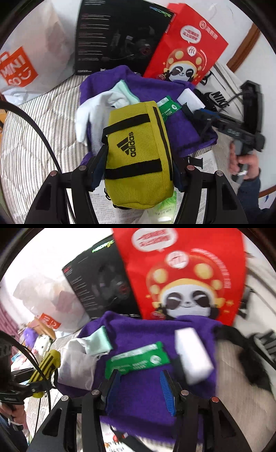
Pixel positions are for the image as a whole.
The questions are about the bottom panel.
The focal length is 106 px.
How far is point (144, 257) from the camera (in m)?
0.142
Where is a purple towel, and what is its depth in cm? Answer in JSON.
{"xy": [138, 335], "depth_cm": 24.7}
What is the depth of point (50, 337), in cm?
87.1
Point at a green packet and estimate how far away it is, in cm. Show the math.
Pixel: (137, 361)
Edge pixels: (105, 368), (165, 351)
Size in the image = sqrt((165 - 105)**2 + (368 - 351)**2) = 62 px
Real size ~ 12.7 cm
Distance = focal length * real size / size in the image = 106 * 12.7 / 62 = 21.7 cm
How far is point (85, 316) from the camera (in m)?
0.351
